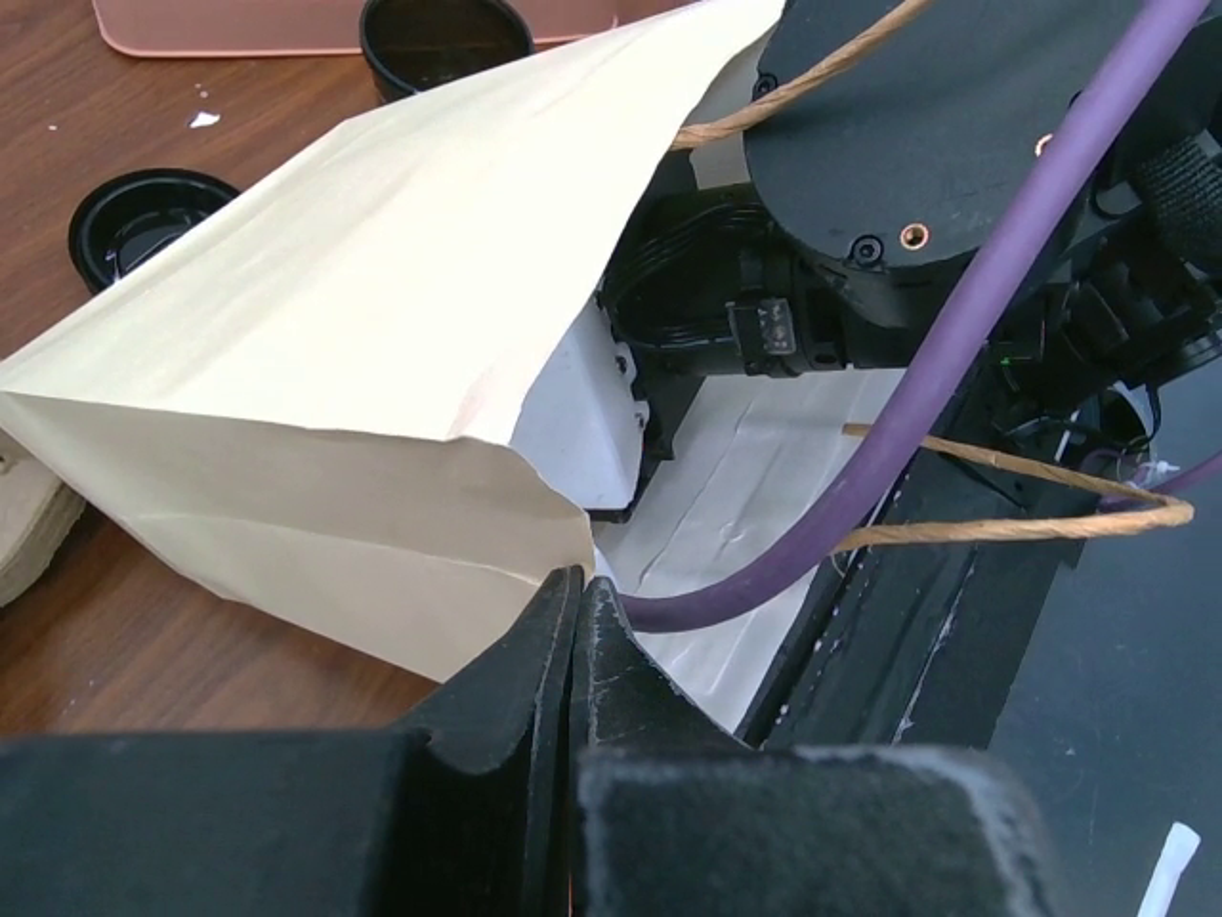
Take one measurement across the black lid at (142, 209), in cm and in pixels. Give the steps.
True span ≈ 7.6 cm
Opposite edges: (71, 259), (196, 172)
Span in pixels = √((196 − 71)² + (259 − 172)²) = 152 px
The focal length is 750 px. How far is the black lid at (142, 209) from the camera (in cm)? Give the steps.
Distance from the camera = focal length × true span ÷ span in pixels = 750 × 7.6 ÷ 152 = 37.5 cm
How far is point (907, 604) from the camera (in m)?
0.436
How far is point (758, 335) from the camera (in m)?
0.206
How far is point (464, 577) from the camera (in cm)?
17.7
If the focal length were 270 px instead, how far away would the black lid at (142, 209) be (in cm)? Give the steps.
Distance from the camera = focal length × true span ÷ span in pixels = 270 × 7.6 ÷ 152 = 13.5 cm
